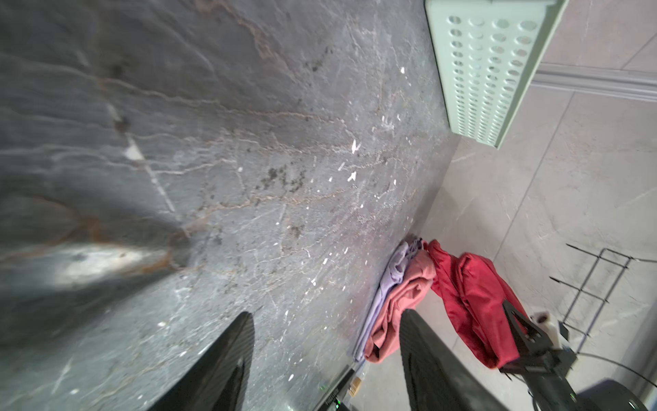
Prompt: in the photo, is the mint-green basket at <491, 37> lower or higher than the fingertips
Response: Higher

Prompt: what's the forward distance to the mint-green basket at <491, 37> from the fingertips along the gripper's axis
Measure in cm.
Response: 13.8 centimeters

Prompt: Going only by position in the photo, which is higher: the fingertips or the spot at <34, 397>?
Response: The fingertips

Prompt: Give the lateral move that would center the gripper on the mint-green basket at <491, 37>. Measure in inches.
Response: Right 4.9 inches

